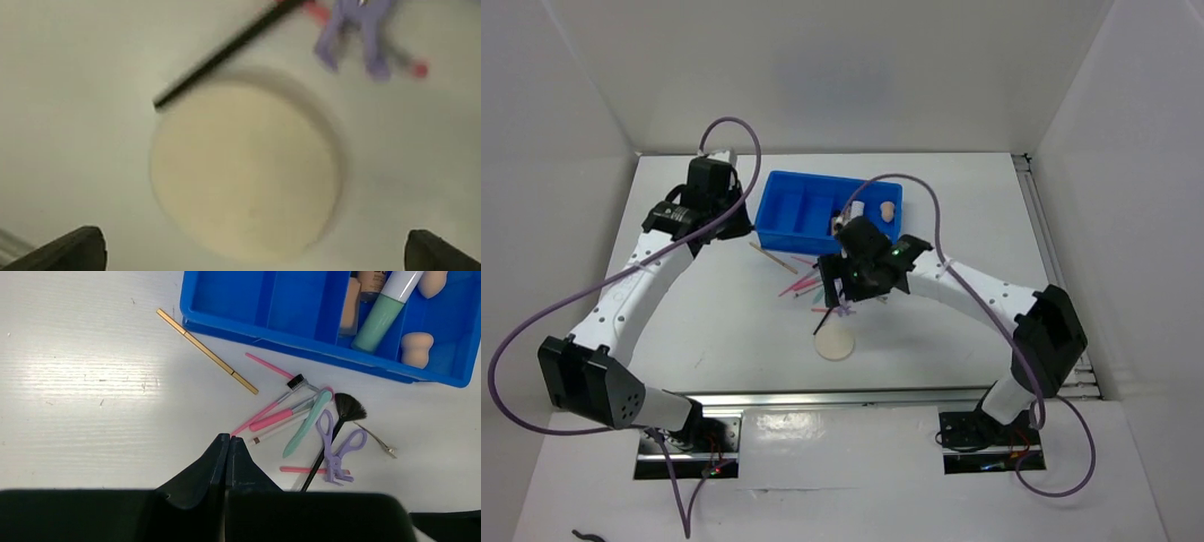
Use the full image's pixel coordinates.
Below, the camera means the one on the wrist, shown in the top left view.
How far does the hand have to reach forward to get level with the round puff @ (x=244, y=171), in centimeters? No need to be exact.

8 cm.

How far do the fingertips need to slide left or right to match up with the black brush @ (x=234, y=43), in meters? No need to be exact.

Left by 0.01 m.

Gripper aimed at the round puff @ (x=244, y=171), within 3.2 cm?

No.

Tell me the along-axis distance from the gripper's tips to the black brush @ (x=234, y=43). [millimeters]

111 mm.

